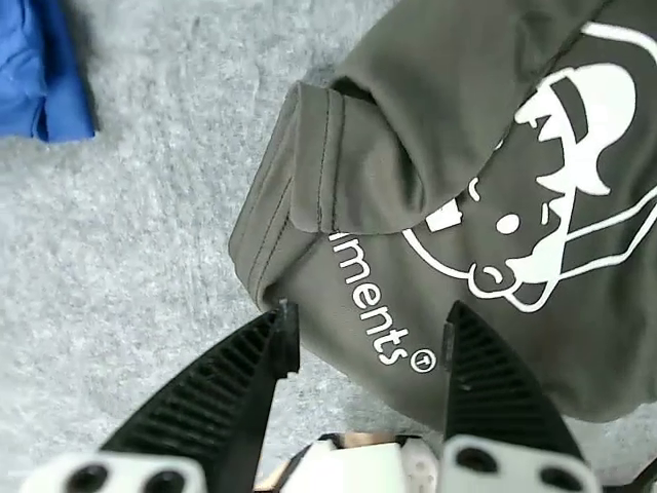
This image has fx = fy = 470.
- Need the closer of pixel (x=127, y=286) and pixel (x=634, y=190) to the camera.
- Pixel (x=634, y=190) sits closer.
